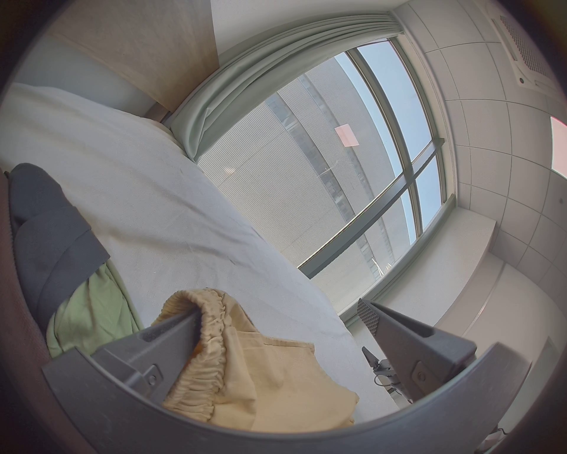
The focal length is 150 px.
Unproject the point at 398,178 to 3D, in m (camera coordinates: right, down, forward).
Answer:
(1.288, -0.545, 1.423)

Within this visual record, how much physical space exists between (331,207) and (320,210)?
0.397 ft

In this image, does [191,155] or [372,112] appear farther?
[372,112]

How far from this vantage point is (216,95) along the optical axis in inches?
24.16

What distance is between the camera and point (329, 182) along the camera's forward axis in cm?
124.2

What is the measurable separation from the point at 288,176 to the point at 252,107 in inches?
21.24

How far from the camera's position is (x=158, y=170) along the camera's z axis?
13.74 inches

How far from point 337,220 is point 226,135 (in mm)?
1160

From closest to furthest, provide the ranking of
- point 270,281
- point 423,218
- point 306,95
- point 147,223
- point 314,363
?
point 147,223, point 314,363, point 270,281, point 306,95, point 423,218

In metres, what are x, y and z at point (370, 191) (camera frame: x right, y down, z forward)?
(0.881, -0.367, 1.405)

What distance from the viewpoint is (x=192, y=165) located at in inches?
27.59

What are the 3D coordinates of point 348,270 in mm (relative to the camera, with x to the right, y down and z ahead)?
(718, 473, 1580)

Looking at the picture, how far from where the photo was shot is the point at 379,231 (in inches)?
59.93

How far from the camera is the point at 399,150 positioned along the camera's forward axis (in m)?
1.293

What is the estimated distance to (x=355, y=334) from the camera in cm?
157.6

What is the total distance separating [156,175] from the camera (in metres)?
0.322

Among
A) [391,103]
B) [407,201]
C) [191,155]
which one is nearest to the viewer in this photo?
[191,155]

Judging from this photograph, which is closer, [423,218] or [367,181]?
[367,181]

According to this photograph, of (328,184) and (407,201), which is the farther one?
(407,201)

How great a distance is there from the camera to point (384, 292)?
5.458 feet

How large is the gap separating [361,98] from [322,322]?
1.738 m

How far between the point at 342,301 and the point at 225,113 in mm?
2191

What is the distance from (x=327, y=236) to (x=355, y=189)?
530 mm
